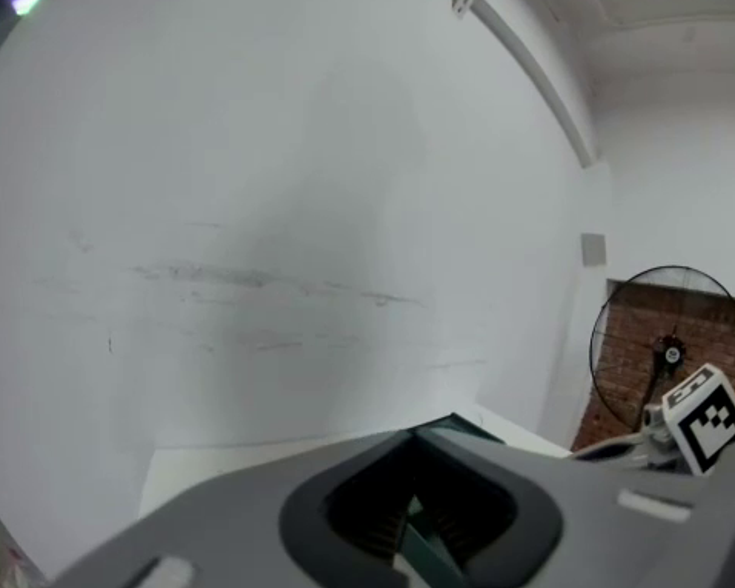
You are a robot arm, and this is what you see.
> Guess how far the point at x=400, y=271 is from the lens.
Maybe 460 millimeters.
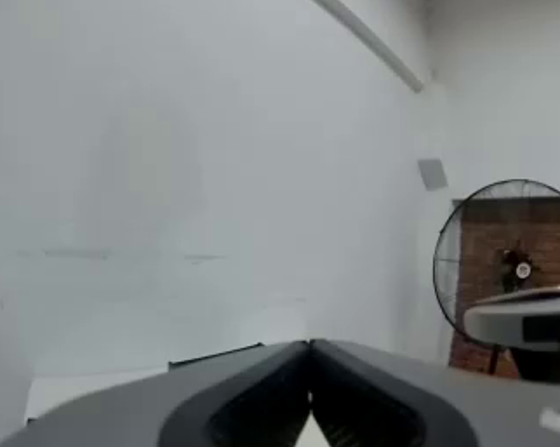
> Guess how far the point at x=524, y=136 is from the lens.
Maybe 1103 millimeters.
